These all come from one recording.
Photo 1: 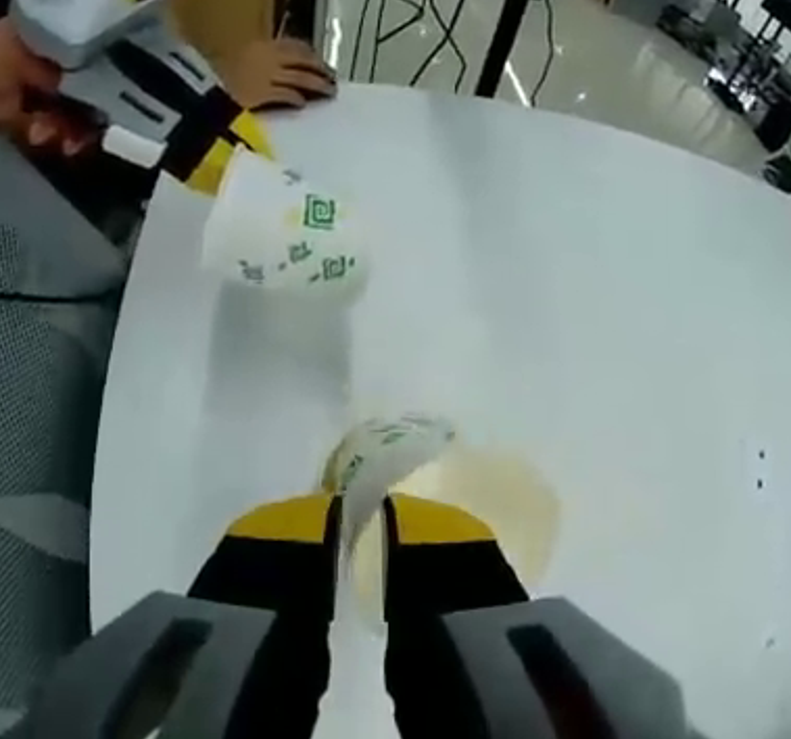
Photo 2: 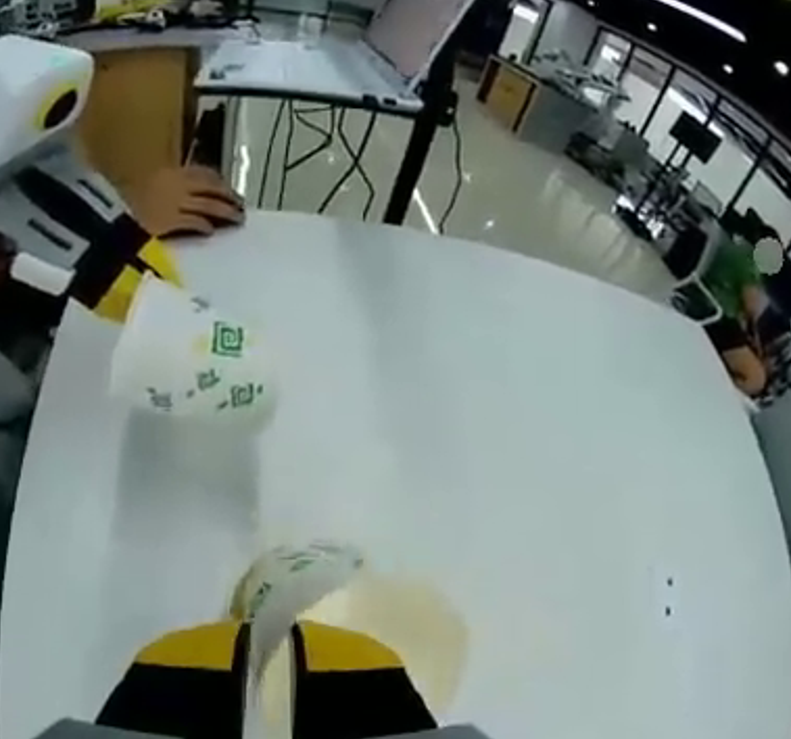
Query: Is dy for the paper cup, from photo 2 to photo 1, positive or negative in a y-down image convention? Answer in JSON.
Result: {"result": "negative"}
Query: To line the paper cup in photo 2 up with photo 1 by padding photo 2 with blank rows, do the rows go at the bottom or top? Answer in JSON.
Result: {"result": "bottom"}
